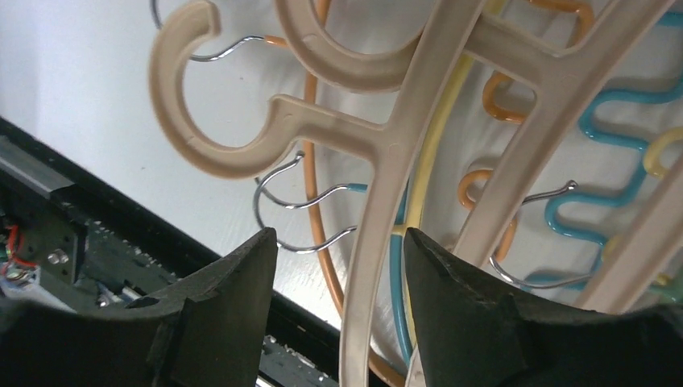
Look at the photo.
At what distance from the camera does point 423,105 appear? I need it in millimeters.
135 mm

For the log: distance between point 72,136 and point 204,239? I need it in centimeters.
13.1 cm

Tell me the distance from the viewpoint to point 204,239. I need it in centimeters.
25.5 cm

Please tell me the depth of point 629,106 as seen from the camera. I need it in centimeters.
14.6 cm

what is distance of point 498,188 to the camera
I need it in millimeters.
144 mm

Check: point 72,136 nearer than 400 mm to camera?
Yep

